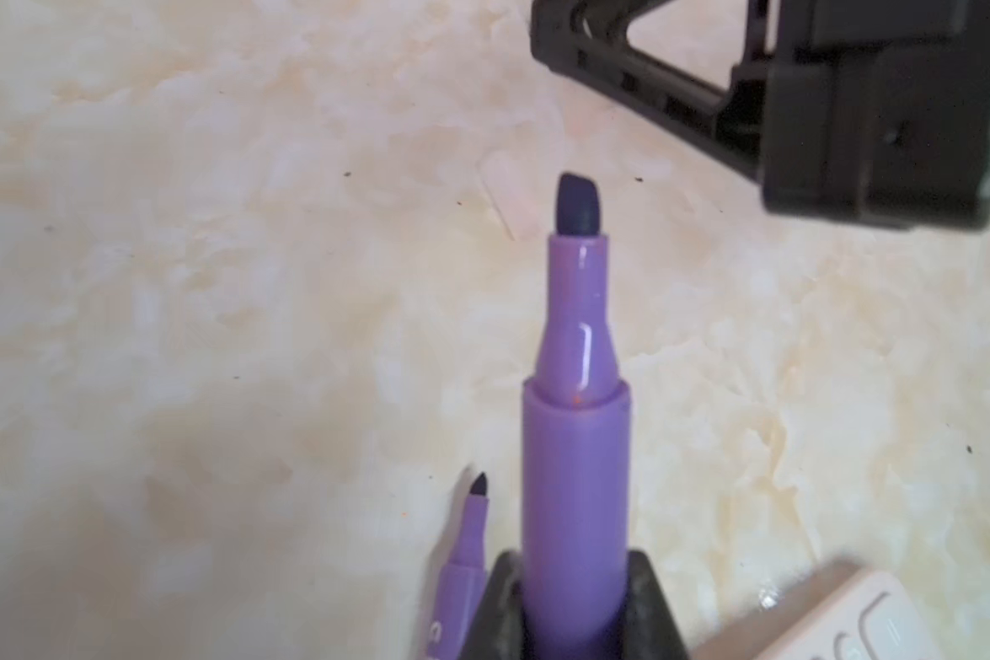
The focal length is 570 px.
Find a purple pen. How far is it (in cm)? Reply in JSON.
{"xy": [575, 396], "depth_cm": 6.9}
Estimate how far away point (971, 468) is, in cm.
25.2
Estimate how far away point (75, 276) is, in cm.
19.0
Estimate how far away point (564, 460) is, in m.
0.069
